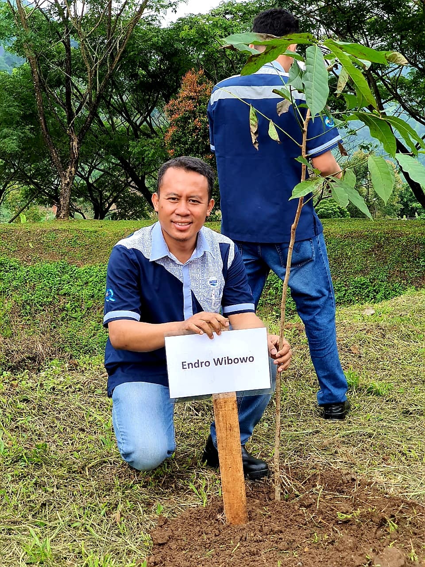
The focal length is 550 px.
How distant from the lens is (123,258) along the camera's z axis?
2.09m

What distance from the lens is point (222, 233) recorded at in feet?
9.07

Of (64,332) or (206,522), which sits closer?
(206,522)

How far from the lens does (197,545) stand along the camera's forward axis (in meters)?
1.82

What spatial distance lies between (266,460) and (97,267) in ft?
11.7

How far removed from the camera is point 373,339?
154 inches

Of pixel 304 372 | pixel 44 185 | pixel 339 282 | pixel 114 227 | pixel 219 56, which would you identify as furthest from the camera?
pixel 44 185

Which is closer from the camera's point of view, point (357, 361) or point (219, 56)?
point (357, 361)

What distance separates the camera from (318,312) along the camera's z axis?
2664 mm

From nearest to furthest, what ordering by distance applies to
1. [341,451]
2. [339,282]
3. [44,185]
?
[341,451] < [339,282] < [44,185]

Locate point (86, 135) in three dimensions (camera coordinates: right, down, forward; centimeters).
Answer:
(-350, -408, 1511)

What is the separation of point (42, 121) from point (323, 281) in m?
10.5

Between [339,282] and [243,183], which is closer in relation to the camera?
[243,183]

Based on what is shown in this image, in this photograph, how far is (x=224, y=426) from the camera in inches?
72.8

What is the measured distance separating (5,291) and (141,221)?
5.46 meters

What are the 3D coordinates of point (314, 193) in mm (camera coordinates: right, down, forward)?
(339, -296, 1807)

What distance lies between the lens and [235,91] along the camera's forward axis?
252cm

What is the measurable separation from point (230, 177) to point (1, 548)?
1825 millimetres

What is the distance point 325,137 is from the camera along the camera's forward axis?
244 cm

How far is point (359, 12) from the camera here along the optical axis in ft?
28.2

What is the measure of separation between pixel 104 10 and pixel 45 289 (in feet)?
26.9

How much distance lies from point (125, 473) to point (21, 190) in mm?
19319

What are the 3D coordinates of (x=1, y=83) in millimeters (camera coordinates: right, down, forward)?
(-5127, -4858, 13250)
